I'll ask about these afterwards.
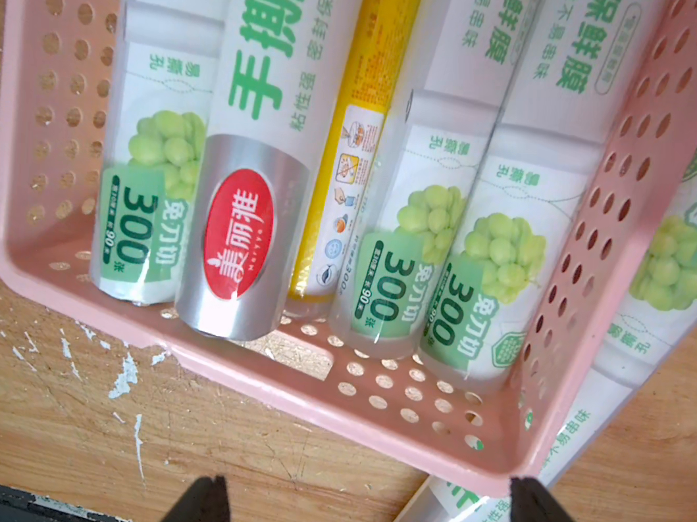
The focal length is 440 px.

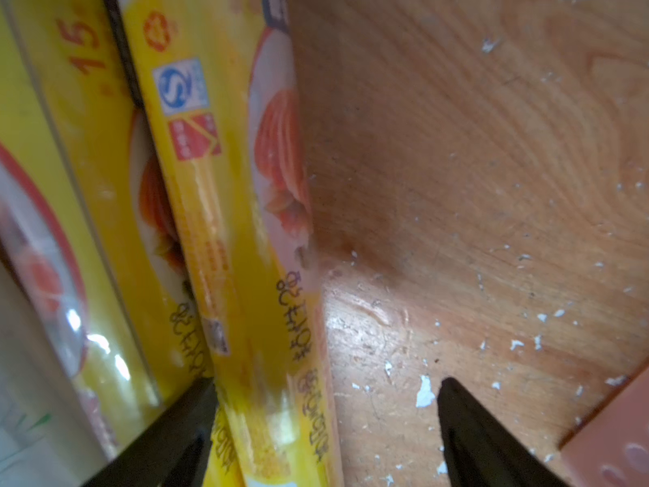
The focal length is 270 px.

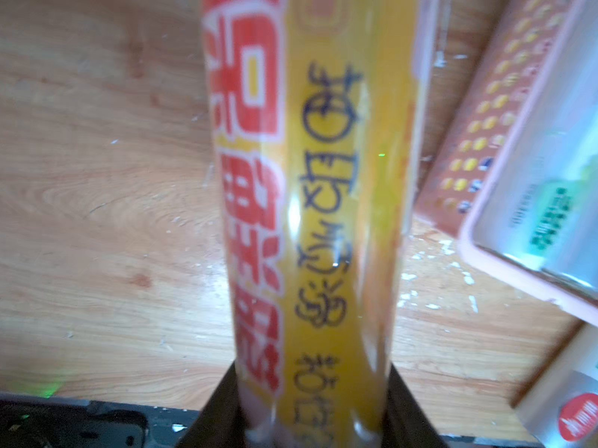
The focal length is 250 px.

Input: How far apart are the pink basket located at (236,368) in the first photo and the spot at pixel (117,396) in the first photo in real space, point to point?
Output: about 181 mm
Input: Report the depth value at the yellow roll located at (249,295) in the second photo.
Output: about 76 mm
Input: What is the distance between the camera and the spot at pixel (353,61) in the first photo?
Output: about 192 mm
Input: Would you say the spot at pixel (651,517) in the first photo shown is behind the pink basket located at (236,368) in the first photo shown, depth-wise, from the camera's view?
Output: yes
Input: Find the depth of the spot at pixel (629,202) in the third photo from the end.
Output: about 153 mm
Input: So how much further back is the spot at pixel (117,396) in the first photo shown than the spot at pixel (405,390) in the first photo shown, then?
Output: about 114 mm
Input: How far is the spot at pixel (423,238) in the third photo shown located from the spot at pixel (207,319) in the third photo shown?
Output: about 214 mm
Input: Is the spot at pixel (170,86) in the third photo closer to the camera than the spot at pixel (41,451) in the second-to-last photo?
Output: no
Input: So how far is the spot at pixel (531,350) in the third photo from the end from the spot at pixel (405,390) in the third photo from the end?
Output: about 62 mm
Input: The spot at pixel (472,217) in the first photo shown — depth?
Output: about 198 mm
